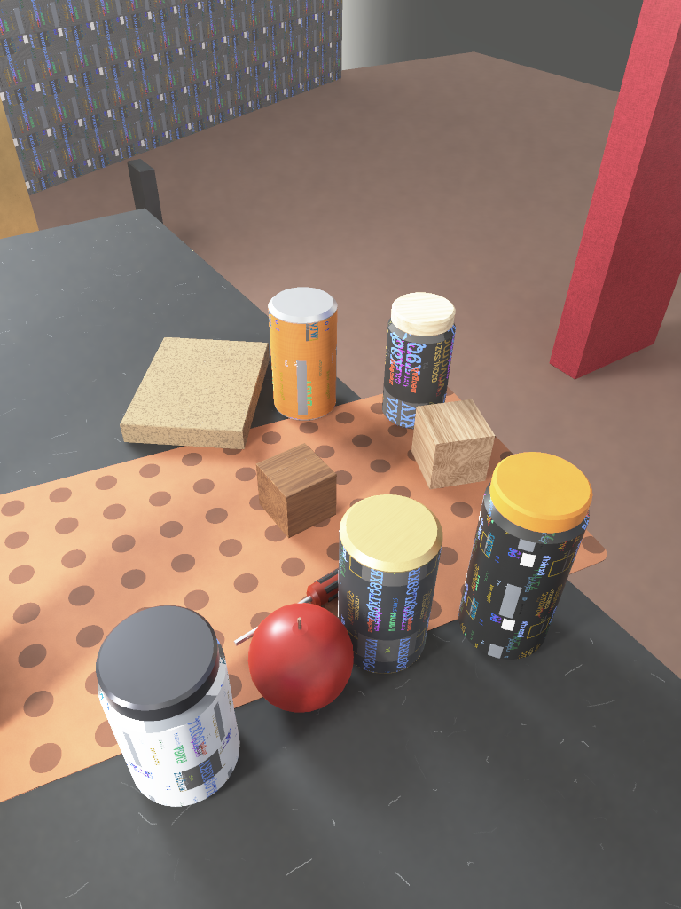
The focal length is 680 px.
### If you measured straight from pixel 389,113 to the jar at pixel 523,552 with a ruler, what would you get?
4.565 metres

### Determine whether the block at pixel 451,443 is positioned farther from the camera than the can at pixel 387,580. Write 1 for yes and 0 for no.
1

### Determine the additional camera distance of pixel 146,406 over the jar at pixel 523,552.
0.264 metres

